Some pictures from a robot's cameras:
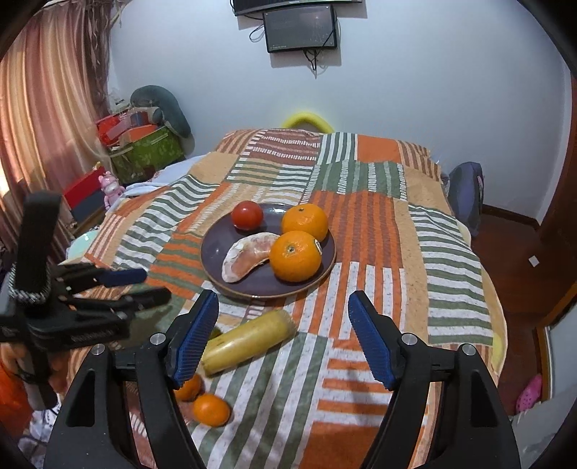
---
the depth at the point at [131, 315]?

0.137 m

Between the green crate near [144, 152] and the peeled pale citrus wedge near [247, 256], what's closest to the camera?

the peeled pale citrus wedge

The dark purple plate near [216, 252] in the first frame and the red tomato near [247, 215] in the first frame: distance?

0.073 m

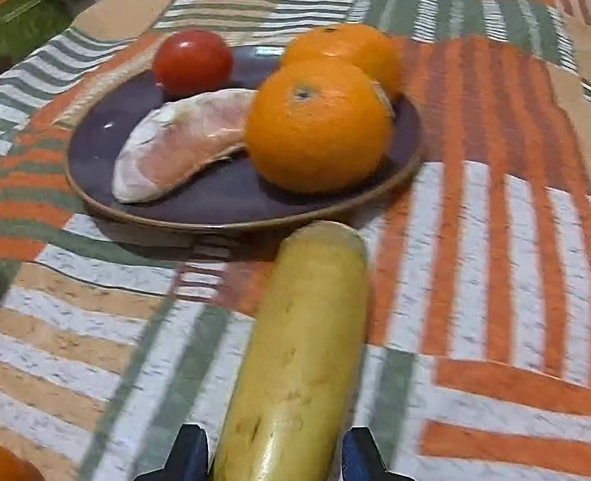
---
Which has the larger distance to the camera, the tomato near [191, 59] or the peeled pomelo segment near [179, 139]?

the tomato

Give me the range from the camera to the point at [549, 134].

0.234 m

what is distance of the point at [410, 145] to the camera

0.211 m

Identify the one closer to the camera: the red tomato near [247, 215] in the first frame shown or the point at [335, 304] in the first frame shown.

the point at [335, 304] in the first frame shown

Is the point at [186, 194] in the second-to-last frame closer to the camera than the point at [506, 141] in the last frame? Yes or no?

no

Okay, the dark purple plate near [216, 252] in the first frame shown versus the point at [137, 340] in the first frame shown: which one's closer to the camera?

the point at [137, 340] in the first frame shown

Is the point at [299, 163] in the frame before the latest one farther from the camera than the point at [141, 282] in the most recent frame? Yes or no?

yes

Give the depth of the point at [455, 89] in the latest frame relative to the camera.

0.271 m

